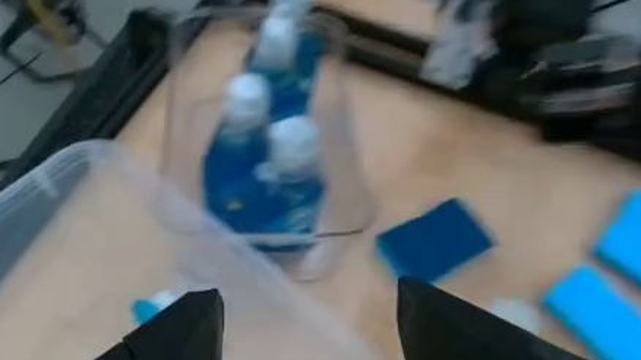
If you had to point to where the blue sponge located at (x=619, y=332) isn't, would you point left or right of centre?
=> left
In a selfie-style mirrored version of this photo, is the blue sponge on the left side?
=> yes
